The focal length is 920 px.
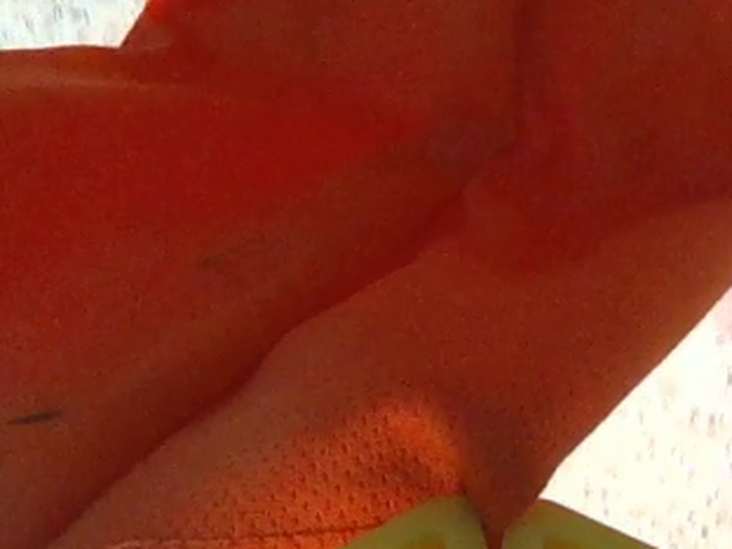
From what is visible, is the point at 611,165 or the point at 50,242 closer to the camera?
the point at 50,242

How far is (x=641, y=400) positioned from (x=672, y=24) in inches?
4.38

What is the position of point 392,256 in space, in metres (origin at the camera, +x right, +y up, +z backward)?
(0.007, 0.004, -0.220)

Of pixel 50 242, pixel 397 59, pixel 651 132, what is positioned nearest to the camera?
pixel 50 242

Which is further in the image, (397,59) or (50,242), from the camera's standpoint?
(397,59)

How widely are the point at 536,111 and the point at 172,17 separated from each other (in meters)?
0.122

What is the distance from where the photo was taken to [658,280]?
18.9 cm

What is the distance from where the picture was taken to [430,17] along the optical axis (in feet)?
0.784

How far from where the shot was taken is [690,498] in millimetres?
267

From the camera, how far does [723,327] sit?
9.69 inches

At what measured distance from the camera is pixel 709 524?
0.266 metres

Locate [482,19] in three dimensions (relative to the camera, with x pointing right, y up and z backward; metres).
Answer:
(0.030, 0.066, -0.234)

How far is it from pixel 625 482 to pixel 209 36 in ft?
0.609

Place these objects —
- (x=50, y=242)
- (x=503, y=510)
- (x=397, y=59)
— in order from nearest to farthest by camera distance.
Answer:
(x=503, y=510)
(x=50, y=242)
(x=397, y=59)

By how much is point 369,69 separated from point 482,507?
17.8 cm

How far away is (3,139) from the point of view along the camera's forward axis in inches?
7.76

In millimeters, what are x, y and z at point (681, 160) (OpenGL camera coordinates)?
(77, 28, -217)

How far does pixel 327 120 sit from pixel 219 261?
0.064m

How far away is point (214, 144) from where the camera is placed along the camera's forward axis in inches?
8.99

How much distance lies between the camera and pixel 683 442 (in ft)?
0.862

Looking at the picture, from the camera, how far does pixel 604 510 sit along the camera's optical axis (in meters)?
0.283

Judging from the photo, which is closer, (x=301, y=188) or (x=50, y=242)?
(x=50, y=242)

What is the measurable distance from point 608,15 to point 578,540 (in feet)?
0.562
